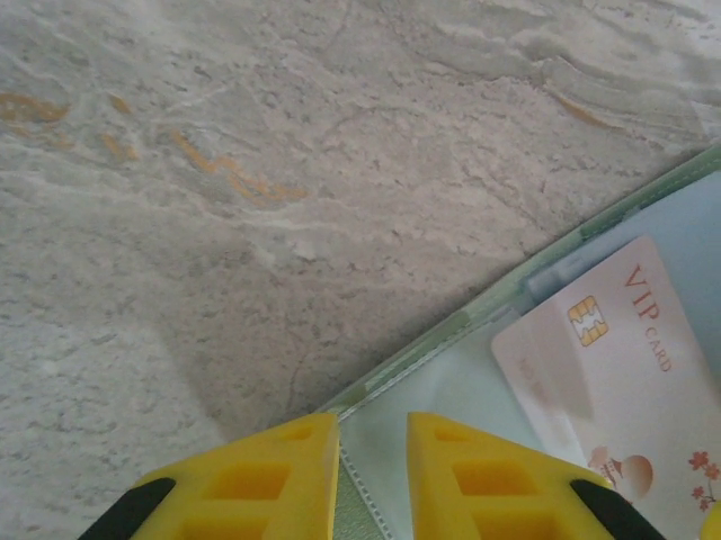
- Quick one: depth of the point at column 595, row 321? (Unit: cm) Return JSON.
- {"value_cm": 11.6}
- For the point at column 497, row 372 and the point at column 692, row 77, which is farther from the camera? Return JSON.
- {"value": "point at column 692, row 77"}
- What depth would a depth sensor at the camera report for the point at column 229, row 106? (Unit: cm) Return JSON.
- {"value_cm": 10.3}
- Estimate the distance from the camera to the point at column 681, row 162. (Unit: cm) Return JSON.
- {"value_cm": 13.3}
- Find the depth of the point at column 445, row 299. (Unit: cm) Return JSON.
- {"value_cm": 11.6}
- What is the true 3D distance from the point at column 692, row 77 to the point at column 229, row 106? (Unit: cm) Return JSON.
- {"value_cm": 13.7}
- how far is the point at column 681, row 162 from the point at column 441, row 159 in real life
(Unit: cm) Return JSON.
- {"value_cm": 7.8}
